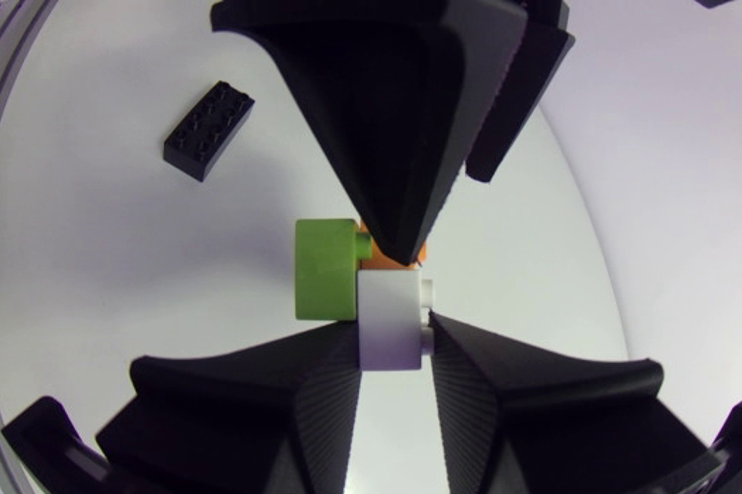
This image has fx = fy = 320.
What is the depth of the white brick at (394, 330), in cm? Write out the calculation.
True size ~ 3.6 cm
Endpoints: (394, 270), (394, 370)
Size in the image = 370 - 270 = 100 px
Distance from the camera = focal length * true size / size in the image = 320 * 3.6 / 100 = 11.5 cm
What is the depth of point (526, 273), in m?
0.354
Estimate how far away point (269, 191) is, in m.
0.193
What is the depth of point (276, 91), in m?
0.220
